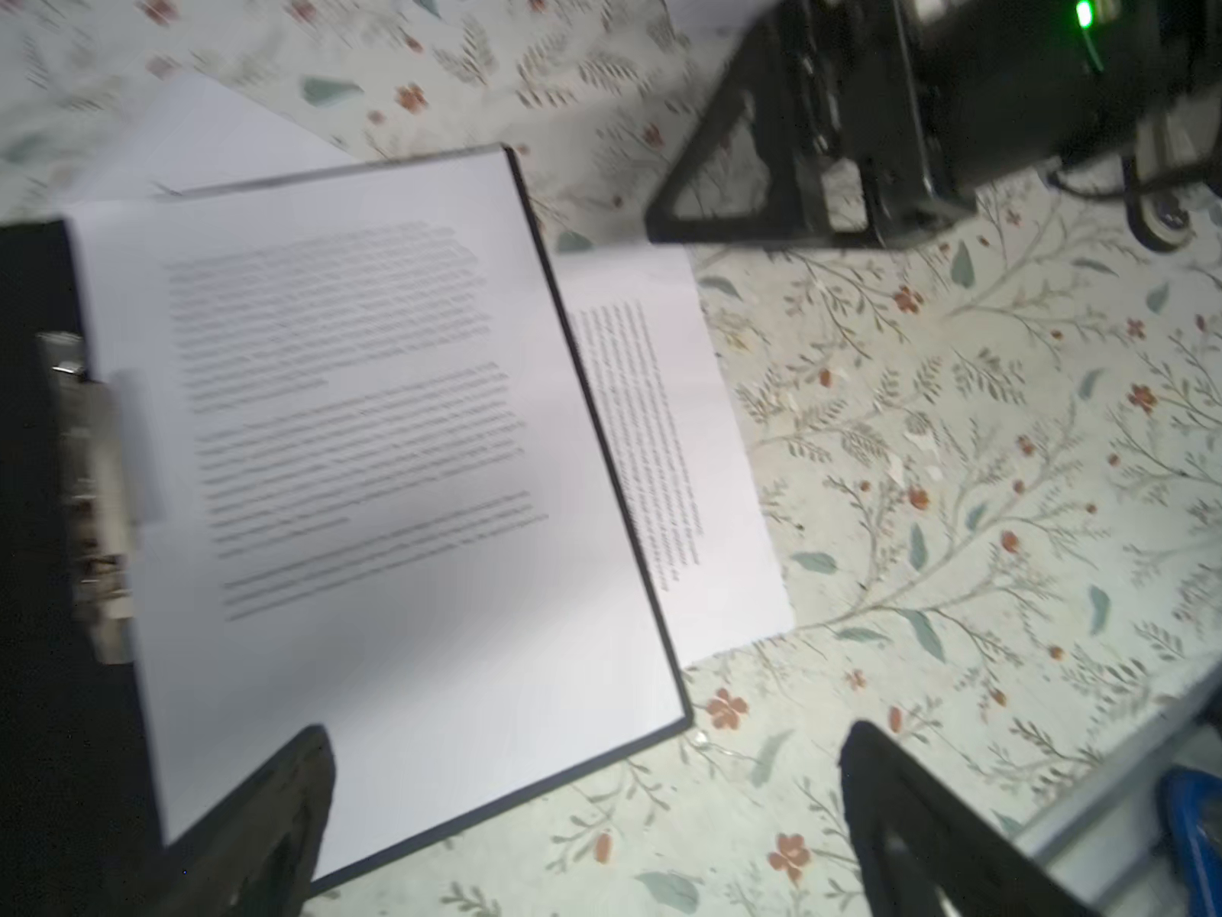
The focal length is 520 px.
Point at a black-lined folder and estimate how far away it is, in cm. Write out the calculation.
Pixel: (383, 571)
Edge pixels: (139, 202), (351, 875)
Apparent size = sqrt((351 - 139)^2 + (875 - 202)^2) = 706 px
Real size: about 30.9 cm
Distance from the camera = focal length * real size / apparent size = 520 * 30.9 / 706 = 22.8 cm
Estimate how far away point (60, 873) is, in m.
0.193
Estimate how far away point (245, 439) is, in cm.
23.8
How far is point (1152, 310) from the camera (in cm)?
34.2
